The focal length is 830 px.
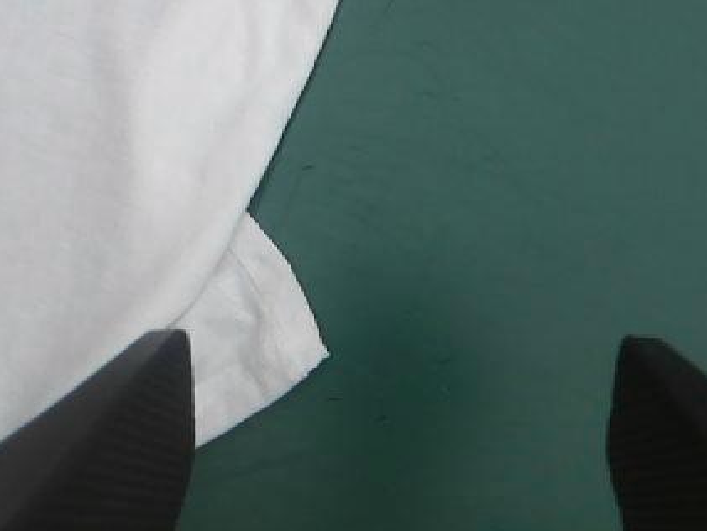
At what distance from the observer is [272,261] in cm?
31.4

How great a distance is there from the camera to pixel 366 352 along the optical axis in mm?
317

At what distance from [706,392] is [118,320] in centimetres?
24.8

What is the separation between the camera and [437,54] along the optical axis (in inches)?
12.71

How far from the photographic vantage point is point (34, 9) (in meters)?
0.327

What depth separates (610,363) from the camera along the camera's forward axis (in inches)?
12.34

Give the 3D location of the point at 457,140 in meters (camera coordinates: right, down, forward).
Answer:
(0.041, -0.049, 0.321)

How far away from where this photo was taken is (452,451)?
0.314m

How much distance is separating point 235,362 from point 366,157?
91 millimetres

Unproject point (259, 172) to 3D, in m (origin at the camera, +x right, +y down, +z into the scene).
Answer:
(-0.036, -0.035, 0.315)

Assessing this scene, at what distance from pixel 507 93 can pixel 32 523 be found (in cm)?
27.5

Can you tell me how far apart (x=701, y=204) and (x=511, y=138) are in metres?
0.077

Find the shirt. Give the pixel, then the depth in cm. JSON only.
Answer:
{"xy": [61, 63], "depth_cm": 32.4}

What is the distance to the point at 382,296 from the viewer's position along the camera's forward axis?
1.044ft

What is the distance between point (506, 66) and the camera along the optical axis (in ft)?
1.056
